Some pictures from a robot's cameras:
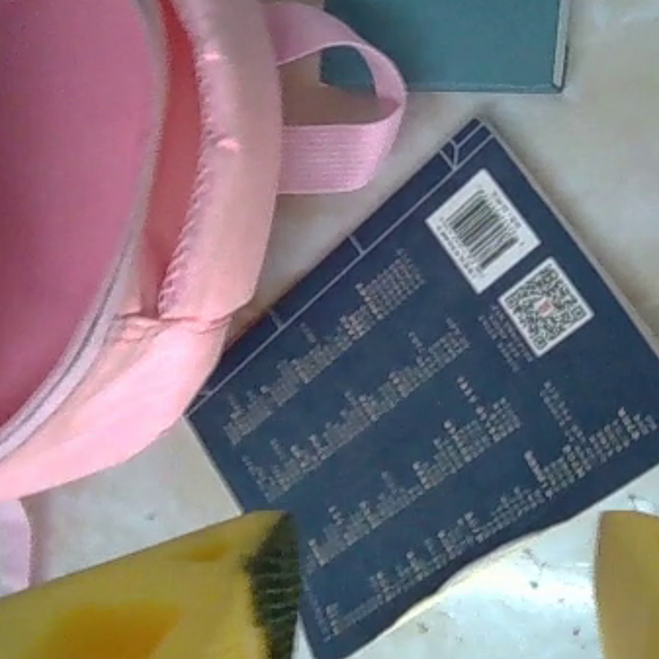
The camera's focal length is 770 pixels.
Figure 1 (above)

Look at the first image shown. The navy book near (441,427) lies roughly 0.19 m from the fingertips.
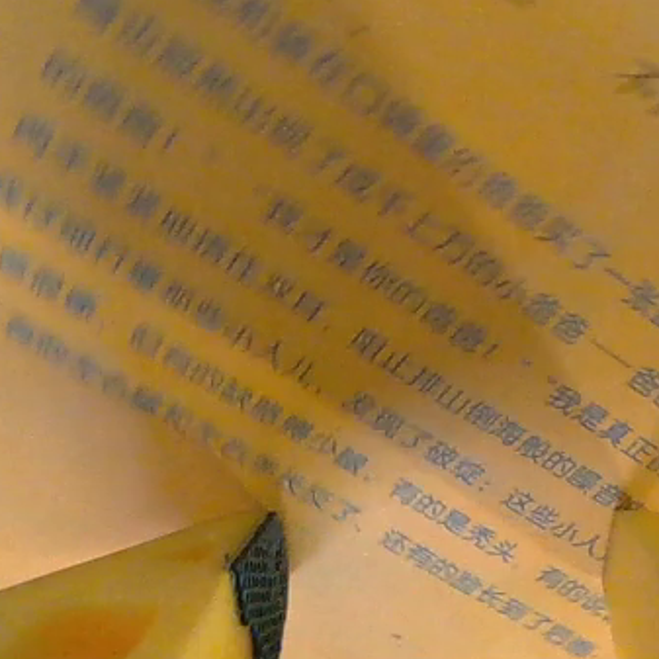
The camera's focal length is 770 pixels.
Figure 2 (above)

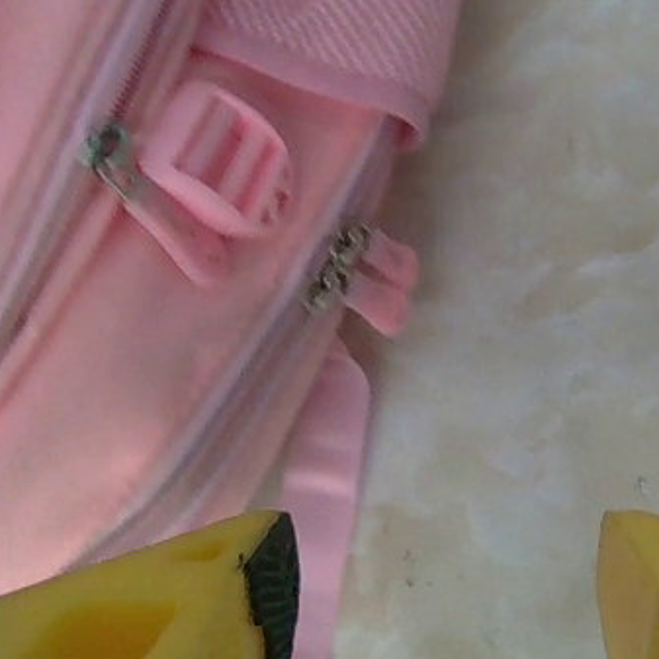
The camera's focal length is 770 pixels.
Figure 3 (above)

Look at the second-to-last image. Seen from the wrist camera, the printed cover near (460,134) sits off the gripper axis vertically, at 0.05 m up.
